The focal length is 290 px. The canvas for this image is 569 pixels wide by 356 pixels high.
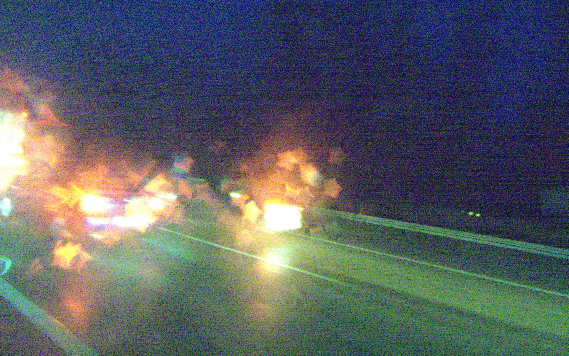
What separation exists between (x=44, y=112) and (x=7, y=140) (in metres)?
2.86

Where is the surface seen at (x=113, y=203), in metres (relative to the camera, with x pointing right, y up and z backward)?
(-2.53, -0.25, -4.31)

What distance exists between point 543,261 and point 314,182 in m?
12.6

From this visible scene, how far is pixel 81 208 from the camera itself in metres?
4.58

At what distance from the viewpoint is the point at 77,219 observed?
15.0 feet

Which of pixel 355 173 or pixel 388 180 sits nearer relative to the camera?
pixel 388 180

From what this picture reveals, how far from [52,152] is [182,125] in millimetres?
10227

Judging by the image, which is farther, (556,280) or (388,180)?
(388,180)

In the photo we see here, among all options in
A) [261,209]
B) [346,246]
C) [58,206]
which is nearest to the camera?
[58,206]

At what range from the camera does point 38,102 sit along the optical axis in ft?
67.4

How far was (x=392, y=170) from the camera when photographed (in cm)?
2028

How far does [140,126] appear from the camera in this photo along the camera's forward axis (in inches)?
1335

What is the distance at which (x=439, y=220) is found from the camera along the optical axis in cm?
1578

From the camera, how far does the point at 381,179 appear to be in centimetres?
2633

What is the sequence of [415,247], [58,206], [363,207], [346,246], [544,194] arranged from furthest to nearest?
[544,194]
[363,207]
[415,247]
[346,246]
[58,206]

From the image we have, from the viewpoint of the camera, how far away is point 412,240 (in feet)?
42.8

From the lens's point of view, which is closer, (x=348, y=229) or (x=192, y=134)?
(x=348, y=229)

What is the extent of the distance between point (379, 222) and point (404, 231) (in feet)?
9.60

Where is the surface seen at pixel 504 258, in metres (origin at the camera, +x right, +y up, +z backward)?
(7.60, -2.42, -10.16)

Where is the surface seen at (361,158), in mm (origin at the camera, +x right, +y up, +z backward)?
(5816, 2026, -22425)

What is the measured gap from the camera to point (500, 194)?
78.2 ft

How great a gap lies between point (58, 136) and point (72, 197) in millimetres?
20152

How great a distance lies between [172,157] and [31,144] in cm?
1025
